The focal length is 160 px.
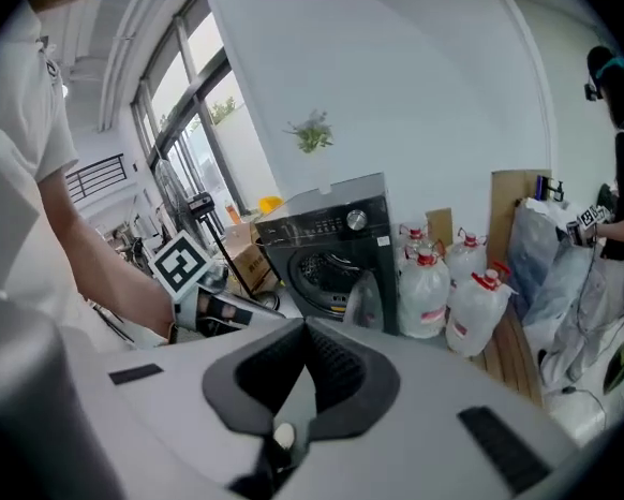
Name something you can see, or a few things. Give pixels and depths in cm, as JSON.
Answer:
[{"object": "machine", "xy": [333, 249], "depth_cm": 61.9}]

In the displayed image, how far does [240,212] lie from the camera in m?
2.112

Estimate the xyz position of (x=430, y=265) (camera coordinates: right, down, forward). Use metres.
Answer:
(0.523, 0.072, 0.631)

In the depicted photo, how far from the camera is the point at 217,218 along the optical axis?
2490mm

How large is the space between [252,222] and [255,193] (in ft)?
1.535

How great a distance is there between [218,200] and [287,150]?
1698 mm

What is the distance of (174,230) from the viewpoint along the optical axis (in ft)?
8.446

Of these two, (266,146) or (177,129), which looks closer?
(266,146)

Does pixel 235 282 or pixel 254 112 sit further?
pixel 235 282

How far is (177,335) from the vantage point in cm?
15.5

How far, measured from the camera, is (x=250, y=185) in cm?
186.5

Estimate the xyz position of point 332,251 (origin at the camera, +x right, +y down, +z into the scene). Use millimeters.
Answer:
(81, 7, 627)

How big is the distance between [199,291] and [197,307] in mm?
20

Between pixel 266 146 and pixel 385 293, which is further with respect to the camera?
pixel 266 146

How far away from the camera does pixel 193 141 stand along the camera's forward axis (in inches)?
72.46

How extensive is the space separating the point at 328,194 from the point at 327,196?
3.4cm

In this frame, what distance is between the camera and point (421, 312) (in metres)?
0.677

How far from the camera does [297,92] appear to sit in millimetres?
906
